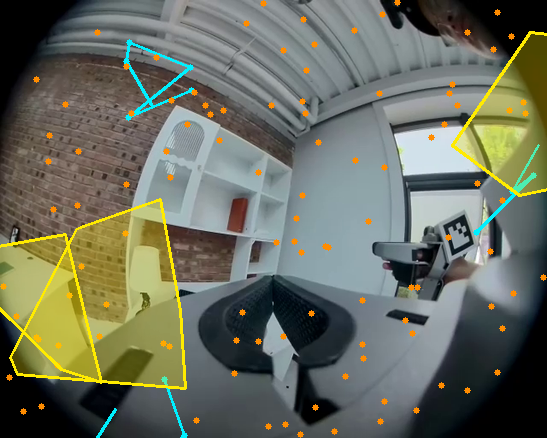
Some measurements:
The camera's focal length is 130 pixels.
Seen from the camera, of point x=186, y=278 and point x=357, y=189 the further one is point x=357, y=189.
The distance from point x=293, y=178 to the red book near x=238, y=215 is 36.2 inches.
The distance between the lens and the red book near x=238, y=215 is 36.1 inches.
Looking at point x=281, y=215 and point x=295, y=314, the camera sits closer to point x=295, y=314.
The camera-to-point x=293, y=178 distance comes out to 60.3 inches.
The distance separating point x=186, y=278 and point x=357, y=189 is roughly 60.5 inches.
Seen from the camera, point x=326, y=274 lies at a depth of 39.6 inches.
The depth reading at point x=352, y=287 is 32.4 inches.
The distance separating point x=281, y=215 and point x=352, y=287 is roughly 32.1 inches.
